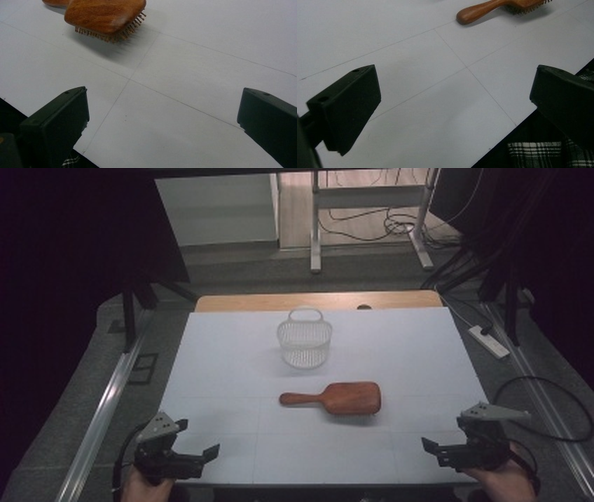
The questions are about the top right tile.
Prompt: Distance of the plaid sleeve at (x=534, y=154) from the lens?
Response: around 22.4 centimetres

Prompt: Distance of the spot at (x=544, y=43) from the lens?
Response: around 28.6 centimetres

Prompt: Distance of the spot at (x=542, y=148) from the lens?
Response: around 22.5 centimetres

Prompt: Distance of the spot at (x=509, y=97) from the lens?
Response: around 21.9 centimetres

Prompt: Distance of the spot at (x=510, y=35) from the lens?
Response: around 28.3 centimetres

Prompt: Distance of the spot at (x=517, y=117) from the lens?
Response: around 20.6 centimetres

